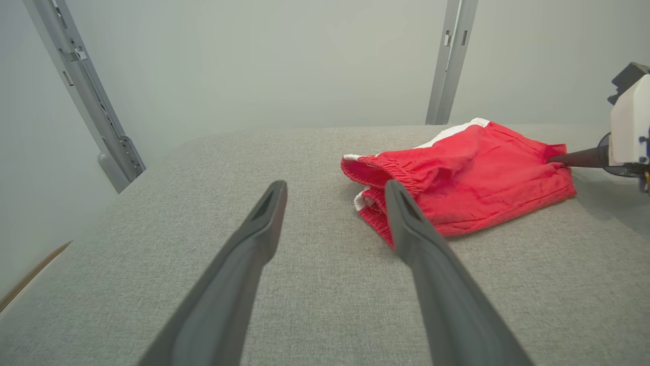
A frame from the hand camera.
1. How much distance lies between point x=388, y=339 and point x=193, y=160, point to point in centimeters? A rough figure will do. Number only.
36
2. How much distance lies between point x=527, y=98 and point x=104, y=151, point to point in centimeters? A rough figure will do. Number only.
123
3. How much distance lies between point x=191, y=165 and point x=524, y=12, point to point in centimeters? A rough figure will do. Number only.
84
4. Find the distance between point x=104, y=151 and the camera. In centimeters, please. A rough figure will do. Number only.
67
